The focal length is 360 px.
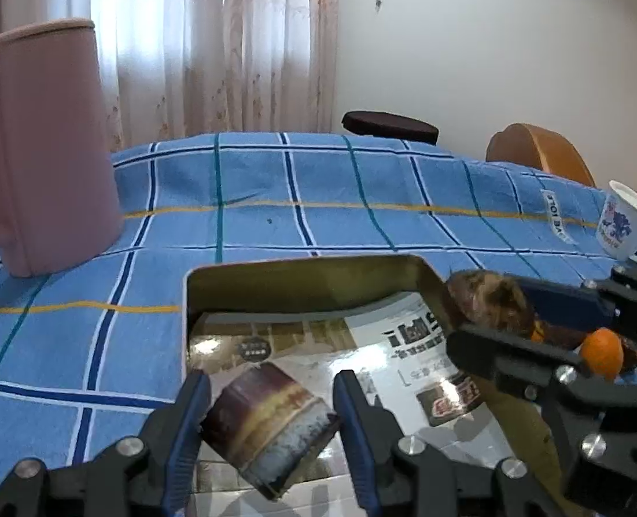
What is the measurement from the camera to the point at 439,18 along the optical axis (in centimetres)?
195.9

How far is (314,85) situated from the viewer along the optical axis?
208.3cm

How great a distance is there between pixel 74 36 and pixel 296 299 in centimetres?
26.7

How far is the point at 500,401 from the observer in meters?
0.157

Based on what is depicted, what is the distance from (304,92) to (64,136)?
1999mm

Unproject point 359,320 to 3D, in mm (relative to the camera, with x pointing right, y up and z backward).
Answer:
(28, -41, -231)

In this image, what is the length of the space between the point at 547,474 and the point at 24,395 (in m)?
0.277

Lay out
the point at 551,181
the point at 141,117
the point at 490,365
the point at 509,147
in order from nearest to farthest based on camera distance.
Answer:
the point at 490,365 < the point at 551,181 < the point at 141,117 < the point at 509,147

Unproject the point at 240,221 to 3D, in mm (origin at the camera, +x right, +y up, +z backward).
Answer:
(-75, 37, -337)

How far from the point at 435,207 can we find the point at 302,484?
1.129 feet

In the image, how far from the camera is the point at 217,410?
0.088 metres

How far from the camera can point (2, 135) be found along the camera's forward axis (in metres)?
0.174

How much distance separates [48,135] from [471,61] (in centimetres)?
259.9

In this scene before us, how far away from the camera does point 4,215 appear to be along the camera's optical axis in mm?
199

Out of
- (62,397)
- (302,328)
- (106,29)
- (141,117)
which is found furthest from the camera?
(141,117)

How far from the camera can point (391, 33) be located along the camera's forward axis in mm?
2128

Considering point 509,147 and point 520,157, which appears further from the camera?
point 509,147

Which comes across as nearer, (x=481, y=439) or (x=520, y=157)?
(x=481, y=439)

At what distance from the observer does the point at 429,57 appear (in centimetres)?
213.7

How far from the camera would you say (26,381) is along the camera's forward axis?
0.145 metres

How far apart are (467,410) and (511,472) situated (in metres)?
0.120

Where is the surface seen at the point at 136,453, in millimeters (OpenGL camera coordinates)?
(-41, -44, -64)

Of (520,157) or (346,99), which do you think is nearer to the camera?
(520,157)
